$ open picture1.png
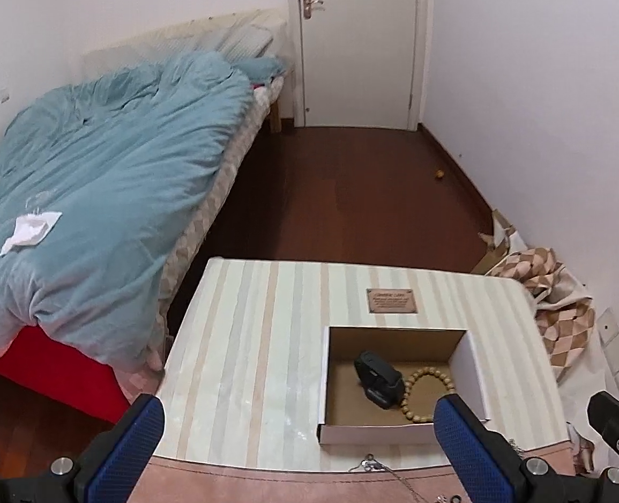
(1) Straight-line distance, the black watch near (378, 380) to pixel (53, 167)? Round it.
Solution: 101 centimeters
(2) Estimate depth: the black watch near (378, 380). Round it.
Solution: 35 centimeters
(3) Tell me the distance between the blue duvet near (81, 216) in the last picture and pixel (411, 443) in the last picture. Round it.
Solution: 56 centimeters
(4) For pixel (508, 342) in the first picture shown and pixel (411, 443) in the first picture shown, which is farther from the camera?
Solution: Pixel (508, 342) in the first picture shown
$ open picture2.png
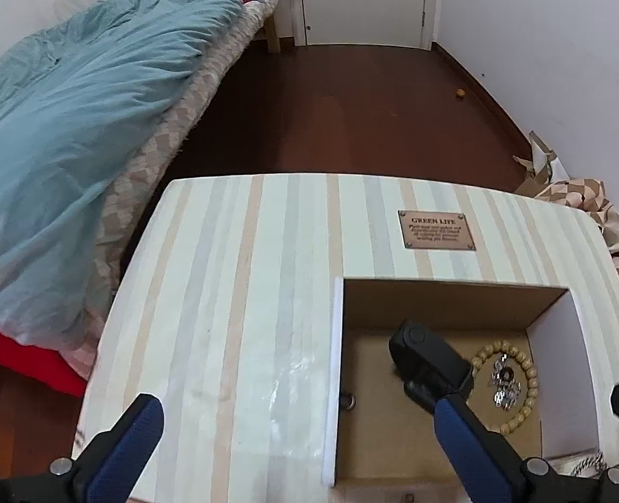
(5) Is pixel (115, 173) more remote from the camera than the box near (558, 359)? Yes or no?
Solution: Yes
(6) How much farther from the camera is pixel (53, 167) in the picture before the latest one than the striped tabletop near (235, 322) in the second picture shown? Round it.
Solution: 47 centimeters
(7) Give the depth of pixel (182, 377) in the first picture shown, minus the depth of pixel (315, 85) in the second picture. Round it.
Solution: -112 centimeters
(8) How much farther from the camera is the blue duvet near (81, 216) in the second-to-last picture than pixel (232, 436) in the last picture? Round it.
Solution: 22 centimeters
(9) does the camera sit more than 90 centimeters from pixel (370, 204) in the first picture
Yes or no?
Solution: Yes
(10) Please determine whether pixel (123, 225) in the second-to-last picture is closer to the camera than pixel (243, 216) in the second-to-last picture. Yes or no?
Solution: Yes
